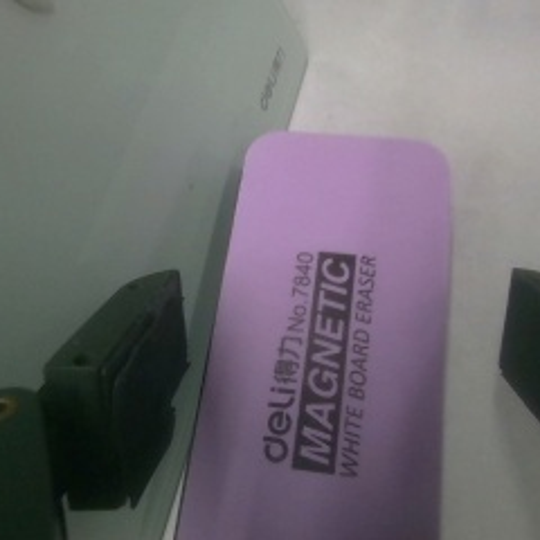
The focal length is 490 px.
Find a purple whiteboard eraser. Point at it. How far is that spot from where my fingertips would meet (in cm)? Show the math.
Where the fingertips would meet: at (338, 302), depth ≈ 11.4 cm
Purple whiteboard eraser: at (316, 466), depth ≈ 9.7 cm
Ahead = object depth − fingertip depth = 9.7 − 11.4 = -1.7 cm
Right of the fingertips ≈ -0.6 cm
Down from the fingertips ≈ 3.2 cm
Straight-line distance = √(ahead² + right² + down²) = √((-1.7)² + (-0.6)² + 3.2²) = 3.7 cm
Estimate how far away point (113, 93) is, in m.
0.095
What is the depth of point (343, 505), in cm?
9.4
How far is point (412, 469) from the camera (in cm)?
9.6
